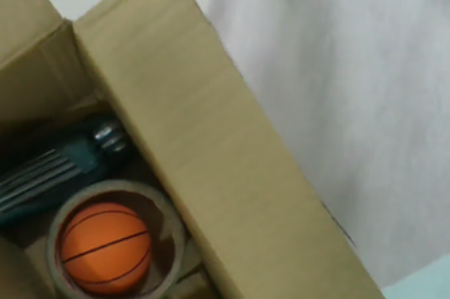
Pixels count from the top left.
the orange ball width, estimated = 5.6cm
